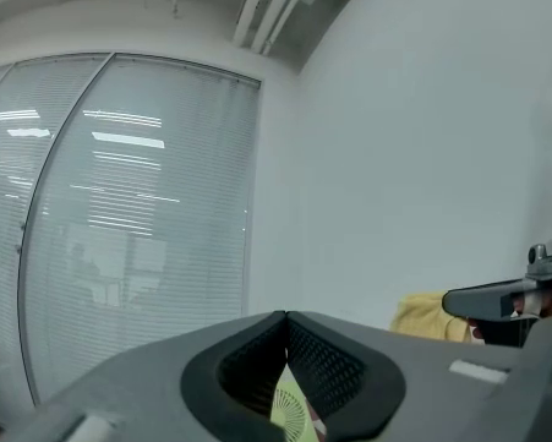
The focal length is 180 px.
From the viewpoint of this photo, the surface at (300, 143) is 1044mm away.
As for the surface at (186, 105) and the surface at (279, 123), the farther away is the surface at (279, 123).
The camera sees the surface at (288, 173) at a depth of 979mm.
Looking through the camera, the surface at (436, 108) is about 351mm away.
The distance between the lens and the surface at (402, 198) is 444mm.
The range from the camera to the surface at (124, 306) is 561mm.
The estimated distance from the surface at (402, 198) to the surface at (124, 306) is 1016mm.
